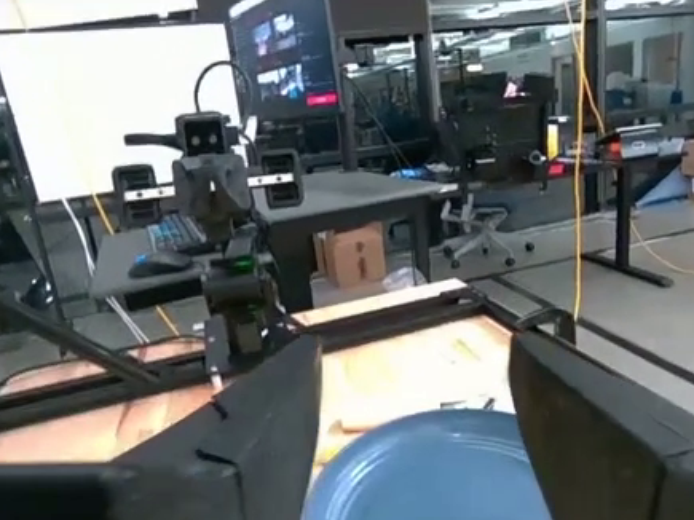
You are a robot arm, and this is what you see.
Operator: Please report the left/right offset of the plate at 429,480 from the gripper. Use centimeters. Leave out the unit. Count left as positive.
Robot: -4.1
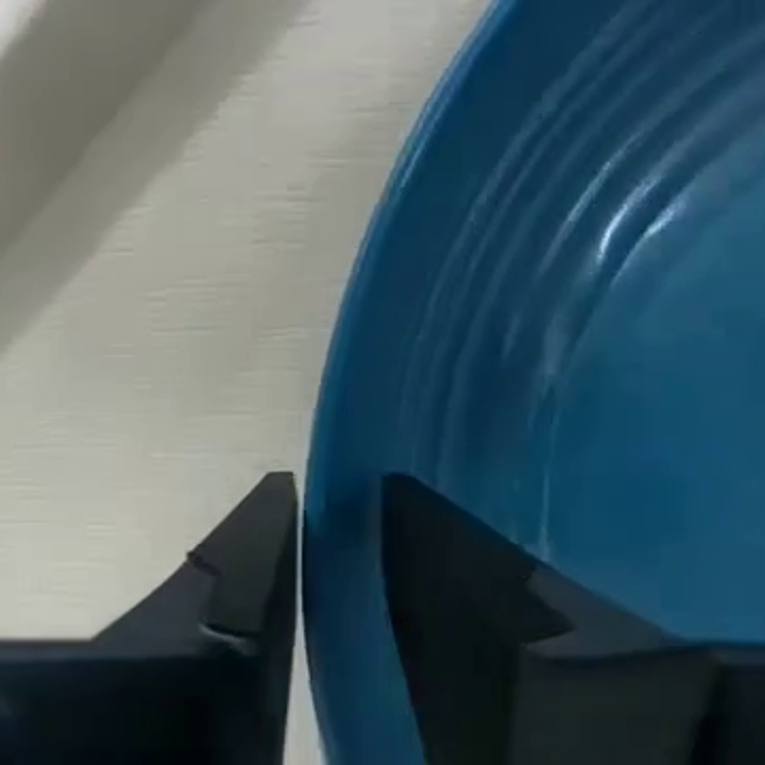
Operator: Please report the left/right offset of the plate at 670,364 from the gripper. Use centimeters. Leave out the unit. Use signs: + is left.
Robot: -6.2
